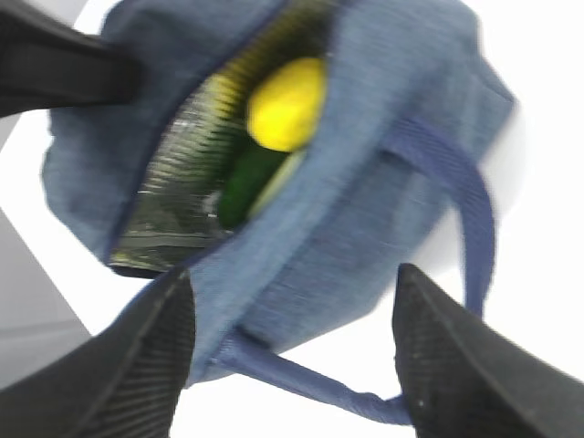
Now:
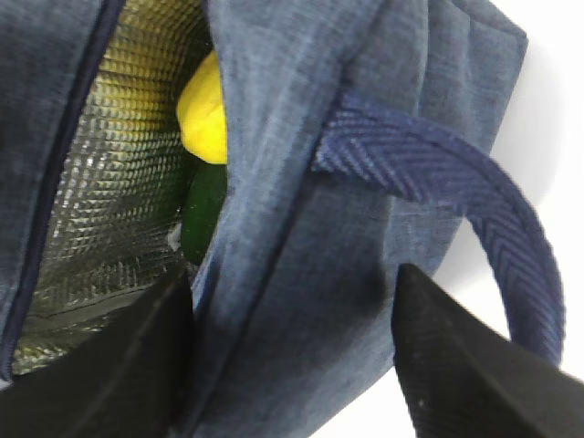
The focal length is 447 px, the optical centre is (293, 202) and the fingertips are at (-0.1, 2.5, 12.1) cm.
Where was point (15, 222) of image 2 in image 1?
[131, 153]
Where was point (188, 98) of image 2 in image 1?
[264, 95]
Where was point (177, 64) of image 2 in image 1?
[261, 68]
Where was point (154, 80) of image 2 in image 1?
[244, 76]
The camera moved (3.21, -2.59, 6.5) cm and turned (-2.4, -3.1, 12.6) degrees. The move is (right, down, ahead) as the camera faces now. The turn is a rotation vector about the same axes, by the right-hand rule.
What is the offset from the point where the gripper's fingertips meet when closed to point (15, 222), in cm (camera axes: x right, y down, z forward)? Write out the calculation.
Match in image 1: (131, 153)
Lens distortion: small
With the camera's turn undone = (131, 153) rotated by (2.4, 3.1, -12.6) degrees = (148, 169)
Shift in x = 148 − 15 = 133 px
Pixels from centre = 148 − 293 = -145 px
Depth = (focal length × move right − pixels from centre × move ahead) / shift = (447 × 3.21 − (-145) × 6.5) / 133 = (1434.87 − (-942.5)) / 133 = 2377.37 / 133 = 17.9 cm
Right of the camera = (x − centre x) × depth / focal length = (15 − 293) × 17.9 / 447 = -11.1 cm
Down from the camera = (y − centre y) × depth / focal length = (222 − 202) × 17.9 / 447 = 0.8 cm
From the fingertips = (right, down, depth) − fingertips = (-11.1, 0.8, 17.9) − (-0.1, 2.5, 12.1) = (-11.0, -1.7, 5.8) cm
Between the fingers? no
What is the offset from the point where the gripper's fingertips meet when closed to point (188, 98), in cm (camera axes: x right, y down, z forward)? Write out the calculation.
Match in image 1: (264, 95)
Lens distortion: small
With the camera's turn undone = (264, 95) rotated by (2.4, 3.1, -12.6) degrees = (263, 82)
Shift in x = 263 − 188 = 75 px
Pixels from centre = 263 − 293 = -30 px
Depth = (focal length × move right − pixels from centre × move ahead) / shift = (447 × 3.21 − (-30) × 6.5) / 75 = (1434.87 − (-195)) / 75 = 1629.87 / 75 = 21.7 cm
Right of the camera = (x − centre x) × depth / focal length = (188 − 293) × 21.7 / 447 = -5.1 cm
Down from the camera = (y − centre y) × depth / focal length = (98 − 202) × 21.7 / 447 = -5.0 cm
From the fingertips = (right, down, depth) − fingertips = (-5.1, -5.0, 21.7) − (-0.1, 2.5, 12.1) = (-5.0, -7.5, 9.6) cm
Between the fingers? no
